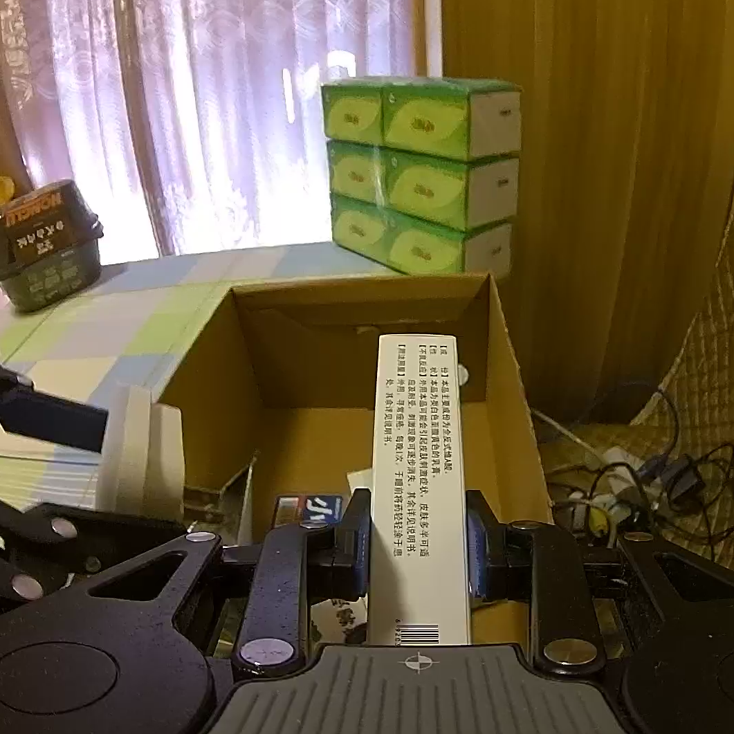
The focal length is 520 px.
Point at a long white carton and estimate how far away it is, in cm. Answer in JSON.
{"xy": [416, 454], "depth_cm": 13.3}
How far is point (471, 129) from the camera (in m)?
0.491
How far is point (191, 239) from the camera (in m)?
1.613
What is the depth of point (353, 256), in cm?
73.1
